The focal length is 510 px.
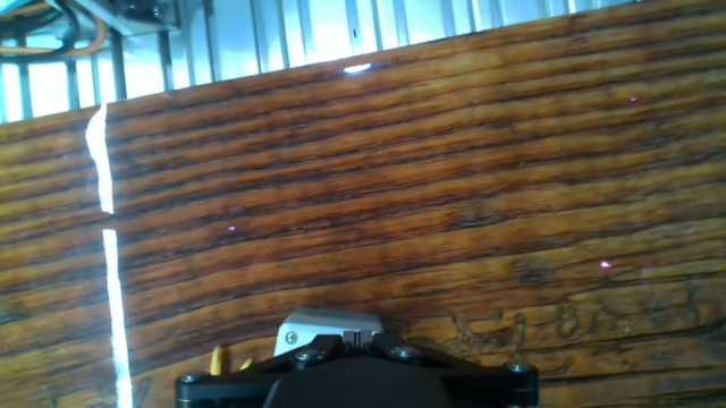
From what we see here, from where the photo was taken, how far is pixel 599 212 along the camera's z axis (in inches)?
16.53

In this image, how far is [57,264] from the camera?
421mm

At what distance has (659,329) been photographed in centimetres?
41.4

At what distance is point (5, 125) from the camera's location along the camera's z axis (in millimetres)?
428

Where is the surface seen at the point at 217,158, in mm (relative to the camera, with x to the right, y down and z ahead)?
(-124, -34, 425)

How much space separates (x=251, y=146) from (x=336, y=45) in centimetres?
11.1

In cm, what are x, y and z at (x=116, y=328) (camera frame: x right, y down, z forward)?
(-20.3, 10.5, 41.8)

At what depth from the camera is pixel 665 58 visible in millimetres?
425

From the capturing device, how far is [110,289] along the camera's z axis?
1.378ft

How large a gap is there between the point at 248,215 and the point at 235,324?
89 mm

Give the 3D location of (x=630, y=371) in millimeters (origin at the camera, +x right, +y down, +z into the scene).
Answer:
(211, 138, 413)

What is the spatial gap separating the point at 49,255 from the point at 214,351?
15.8cm

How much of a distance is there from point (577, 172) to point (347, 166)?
0.621 feet

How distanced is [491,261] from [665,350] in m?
0.15

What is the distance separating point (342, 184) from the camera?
0.42 m

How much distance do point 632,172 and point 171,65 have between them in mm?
391

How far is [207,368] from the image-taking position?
1.364 feet

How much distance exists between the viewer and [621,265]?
417 mm
